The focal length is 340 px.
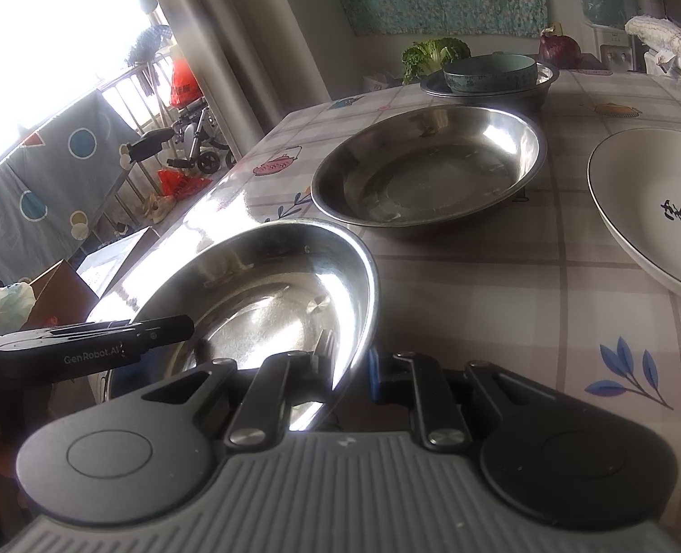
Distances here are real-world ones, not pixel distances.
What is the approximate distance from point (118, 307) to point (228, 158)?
69.56 inches

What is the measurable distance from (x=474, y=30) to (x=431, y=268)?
2.045 m

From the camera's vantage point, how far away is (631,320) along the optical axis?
0.416ft

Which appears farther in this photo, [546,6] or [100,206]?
[100,206]

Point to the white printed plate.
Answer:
[650,210]

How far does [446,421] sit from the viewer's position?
6.1 centimetres

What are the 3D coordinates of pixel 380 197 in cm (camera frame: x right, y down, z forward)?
(3.4, -6.8, 28.4)

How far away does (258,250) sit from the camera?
0.223 m

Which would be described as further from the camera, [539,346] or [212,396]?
[539,346]

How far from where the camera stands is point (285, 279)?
21.8cm

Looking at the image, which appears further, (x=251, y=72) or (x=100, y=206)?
(x=100, y=206)

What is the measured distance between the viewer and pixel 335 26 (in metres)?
1.620

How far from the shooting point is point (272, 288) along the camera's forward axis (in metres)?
0.217

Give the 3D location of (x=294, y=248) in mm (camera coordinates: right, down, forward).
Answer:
(-29, -18, 214)

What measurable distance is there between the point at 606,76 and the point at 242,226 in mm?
568

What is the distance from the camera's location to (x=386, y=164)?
1.013ft

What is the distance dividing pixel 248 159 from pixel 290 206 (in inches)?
9.61

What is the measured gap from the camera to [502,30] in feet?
4.589
